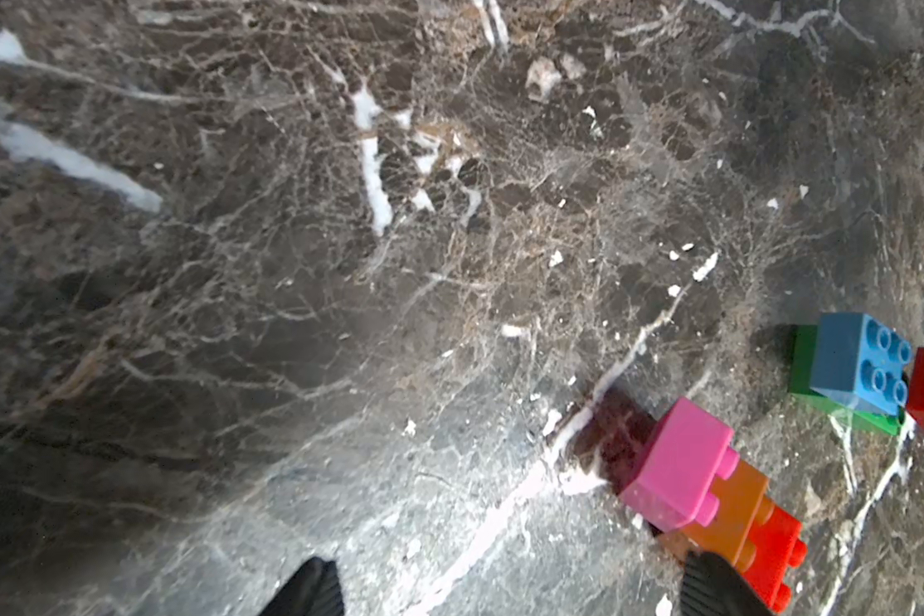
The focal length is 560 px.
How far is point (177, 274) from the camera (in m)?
0.13
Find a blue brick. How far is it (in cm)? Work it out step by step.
Location: (863, 354)
Endpoints: (854, 410), (869, 316)
Size in pixels = √((869 - 854)² + (410 - 316)²) = 95 px
Real size ≈ 3.7 cm
Depth = focal length · real size / size in pixels = 560 · 3.7 / 95 = 21.8 cm
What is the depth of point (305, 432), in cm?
14.4
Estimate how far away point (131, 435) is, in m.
0.12
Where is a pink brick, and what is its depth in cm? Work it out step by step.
Location: (686, 454)
Endpoints: (656, 526), (714, 417)
Size in pixels = √((714 - 656)² + (526 - 417)²) = 123 px
Real size ≈ 3.8 cm
Depth = focal length · real size / size in pixels = 560 · 3.8 / 123 = 17.3 cm
